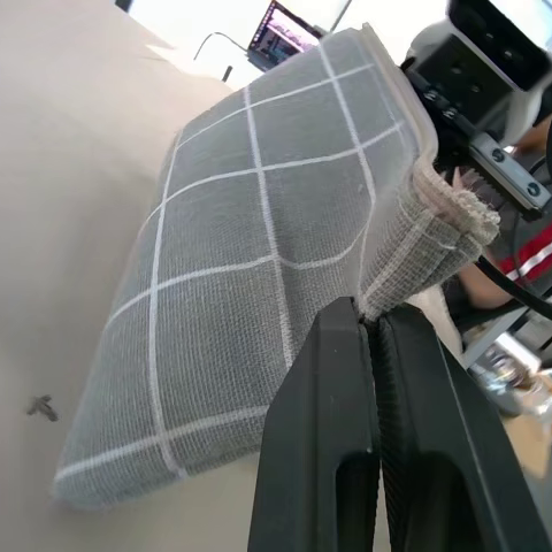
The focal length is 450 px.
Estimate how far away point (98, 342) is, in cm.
14.8
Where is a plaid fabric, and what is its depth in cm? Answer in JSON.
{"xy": [289, 207], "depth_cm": 14.9}
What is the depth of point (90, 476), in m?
0.11
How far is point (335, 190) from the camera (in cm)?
14.9
